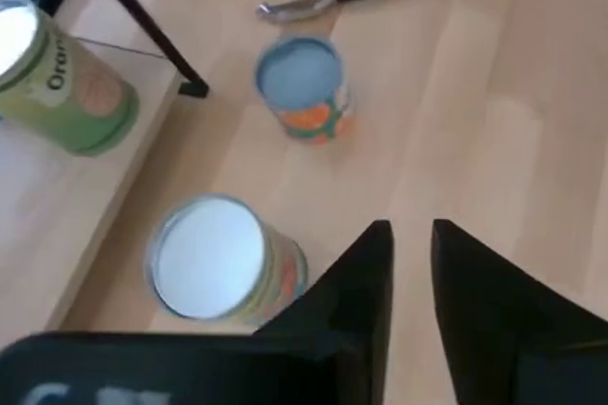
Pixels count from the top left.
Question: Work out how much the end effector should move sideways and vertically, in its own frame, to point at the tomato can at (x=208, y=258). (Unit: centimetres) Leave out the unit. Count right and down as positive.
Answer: -9.4, 8.0

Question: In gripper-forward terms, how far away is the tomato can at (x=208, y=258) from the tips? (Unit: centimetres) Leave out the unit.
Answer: 11.7

